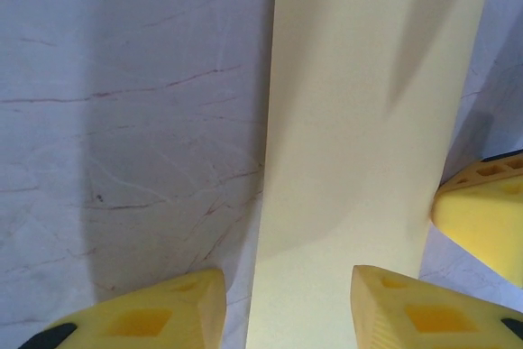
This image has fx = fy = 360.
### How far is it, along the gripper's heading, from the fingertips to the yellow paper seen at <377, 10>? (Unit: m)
0.037 metres

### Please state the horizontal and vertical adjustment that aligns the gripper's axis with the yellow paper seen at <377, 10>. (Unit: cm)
Right 2.5 centimetres, up 6.4 centimetres

